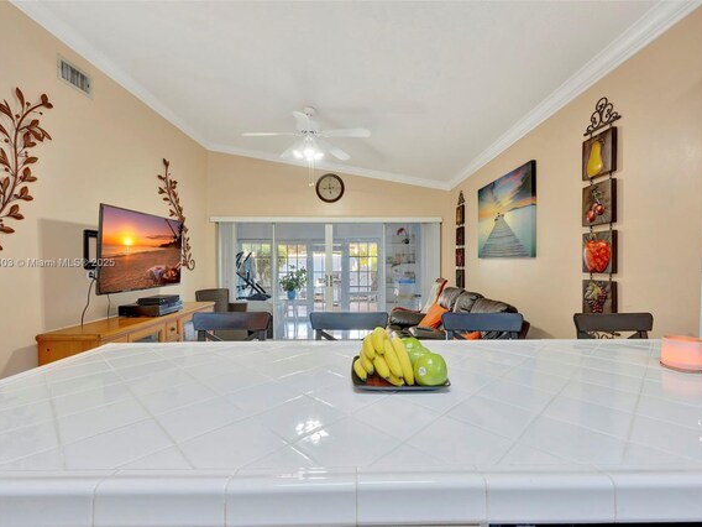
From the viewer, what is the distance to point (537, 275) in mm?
2699

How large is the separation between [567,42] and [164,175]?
3740mm

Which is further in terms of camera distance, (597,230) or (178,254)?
(178,254)

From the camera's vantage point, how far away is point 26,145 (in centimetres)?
204

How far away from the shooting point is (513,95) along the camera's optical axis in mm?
2498

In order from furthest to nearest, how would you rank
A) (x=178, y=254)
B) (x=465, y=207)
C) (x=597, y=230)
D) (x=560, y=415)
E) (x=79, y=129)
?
(x=465, y=207) → (x=178, y=254) → (x=79, y=129) → (x=597, y=230) → (x=560, y=415)

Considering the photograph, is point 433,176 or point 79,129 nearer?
point 79,129

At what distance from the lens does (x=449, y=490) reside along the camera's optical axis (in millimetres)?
490

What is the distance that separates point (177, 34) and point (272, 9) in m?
0.81

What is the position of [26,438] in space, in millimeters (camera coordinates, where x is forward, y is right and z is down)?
(612, -613, 330)

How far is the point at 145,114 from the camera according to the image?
10.5ft

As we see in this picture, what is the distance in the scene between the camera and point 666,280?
1625 millimetres

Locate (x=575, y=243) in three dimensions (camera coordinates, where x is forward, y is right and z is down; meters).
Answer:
(2.25, 1.57, -0.14)

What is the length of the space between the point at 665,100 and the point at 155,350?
8.64ft

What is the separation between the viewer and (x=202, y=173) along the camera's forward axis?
4.50 metres

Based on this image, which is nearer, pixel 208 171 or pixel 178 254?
pixel 178 254

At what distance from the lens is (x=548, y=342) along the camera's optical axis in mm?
1319

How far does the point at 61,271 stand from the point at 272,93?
220cm

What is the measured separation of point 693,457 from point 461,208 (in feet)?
13.6

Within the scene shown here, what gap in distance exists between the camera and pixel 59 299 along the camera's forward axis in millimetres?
2278

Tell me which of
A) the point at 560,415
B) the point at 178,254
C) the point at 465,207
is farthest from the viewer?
the point at 465,207

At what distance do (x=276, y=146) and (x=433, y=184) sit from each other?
7.81ft

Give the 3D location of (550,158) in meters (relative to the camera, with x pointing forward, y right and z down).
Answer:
(2.53, 1.57, -0.82)
